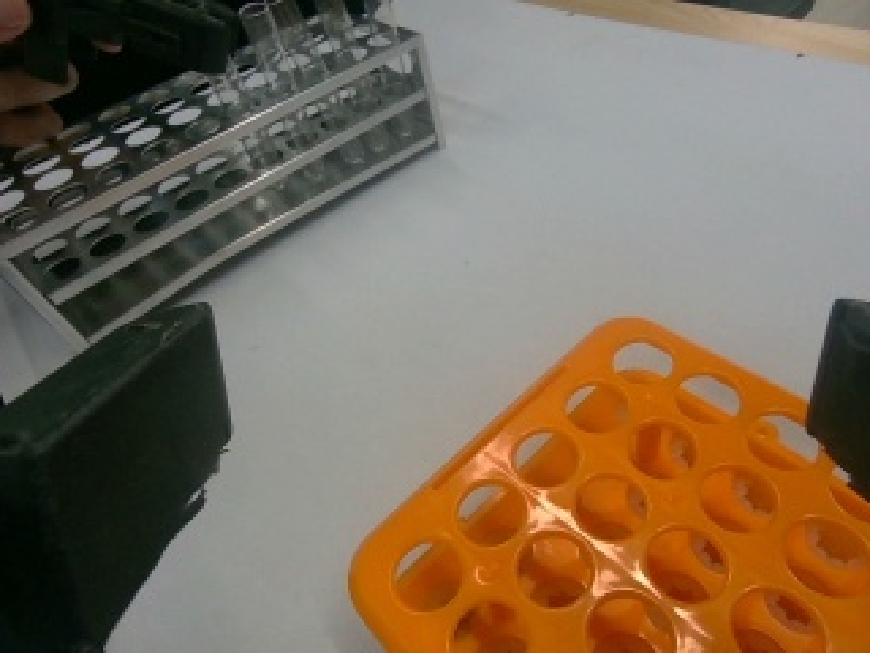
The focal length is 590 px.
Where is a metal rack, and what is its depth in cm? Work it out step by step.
Location: (186, 151)
Edge pixels: (7, 267), (418, 32)
Apparent size = √((418 − 7)² + (267 − 32)²) = 473 px
Actual size ≈ 23.9 cm
Depth = focal length × actual size ÷ apparent size = 590 × 23.9 ÷ 473 = 29.8 cm
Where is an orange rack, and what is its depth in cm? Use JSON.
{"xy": [659, 518], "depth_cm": 14.9}
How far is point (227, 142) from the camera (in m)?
0.296
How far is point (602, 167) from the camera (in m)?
0.343
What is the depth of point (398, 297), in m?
0.295
